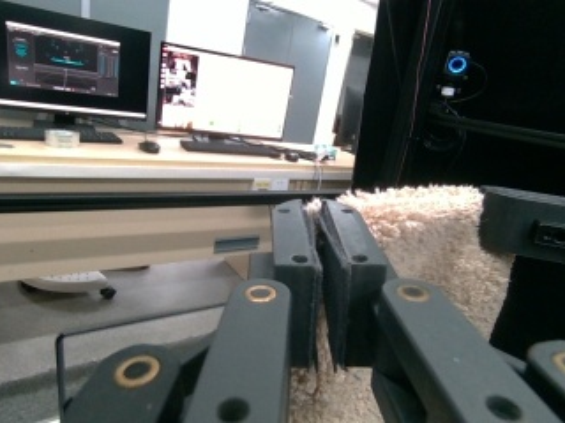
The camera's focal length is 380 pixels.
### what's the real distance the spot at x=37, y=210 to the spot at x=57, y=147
Approx. 43 cm

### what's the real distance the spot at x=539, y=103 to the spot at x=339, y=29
Approx. 282 cm

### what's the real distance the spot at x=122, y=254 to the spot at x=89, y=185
Approx. 30 cm

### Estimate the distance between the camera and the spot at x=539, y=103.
Approx. 120 cm

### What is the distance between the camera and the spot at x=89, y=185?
Approx. 119 cm

